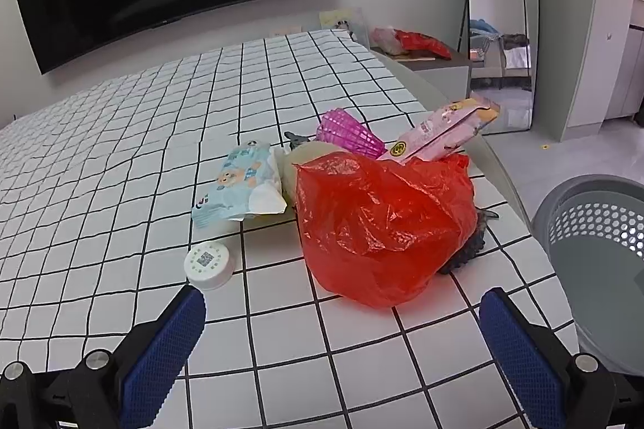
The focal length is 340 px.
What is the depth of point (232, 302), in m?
0.220
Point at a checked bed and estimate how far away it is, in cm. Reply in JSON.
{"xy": [64, 183], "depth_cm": 34.4}
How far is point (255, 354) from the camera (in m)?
0.190
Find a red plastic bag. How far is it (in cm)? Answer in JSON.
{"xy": [385, 227], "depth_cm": 16.7}
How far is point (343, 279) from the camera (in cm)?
18.1
